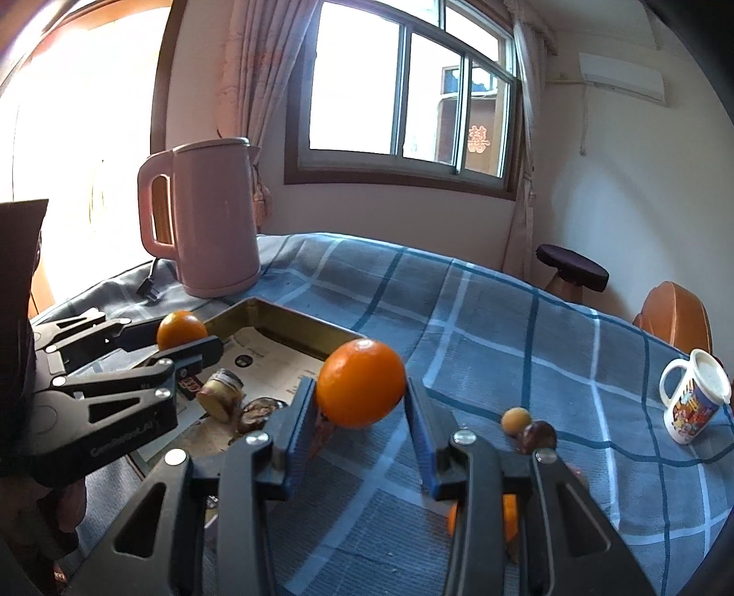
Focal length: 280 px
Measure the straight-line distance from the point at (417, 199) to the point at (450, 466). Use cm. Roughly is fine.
158cm.
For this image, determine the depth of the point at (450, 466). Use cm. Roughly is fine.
7cm.
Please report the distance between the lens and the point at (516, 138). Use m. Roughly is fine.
1.68m.
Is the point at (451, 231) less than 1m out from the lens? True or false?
False.
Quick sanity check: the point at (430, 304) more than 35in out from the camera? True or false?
False.
